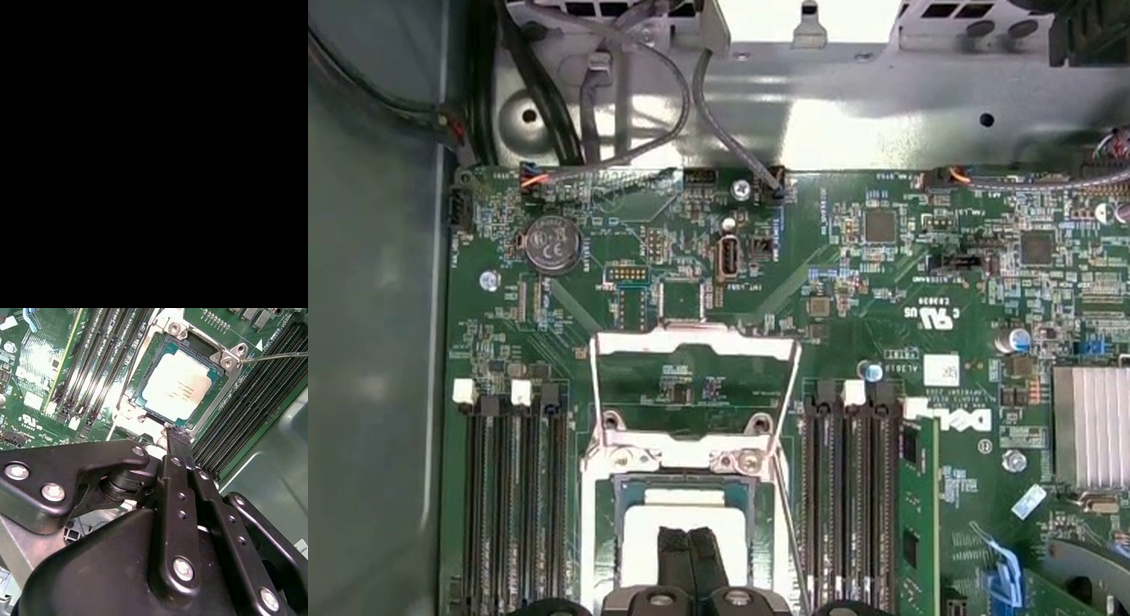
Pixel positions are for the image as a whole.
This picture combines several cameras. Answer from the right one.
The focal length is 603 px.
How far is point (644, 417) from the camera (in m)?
0.223
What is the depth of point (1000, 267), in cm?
22.2
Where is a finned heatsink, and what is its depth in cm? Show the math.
Position in the image: (1095, 420)
Edge pixels: (1095, 367), (1095, 488)
Size in pixels = 488 - 367 = 121 px
True size ≈ 4.2 cm
Depth = focal length · true size / size in pixels = 603 · 4.2 / 121 = 20.9 cm
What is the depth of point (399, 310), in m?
0.195
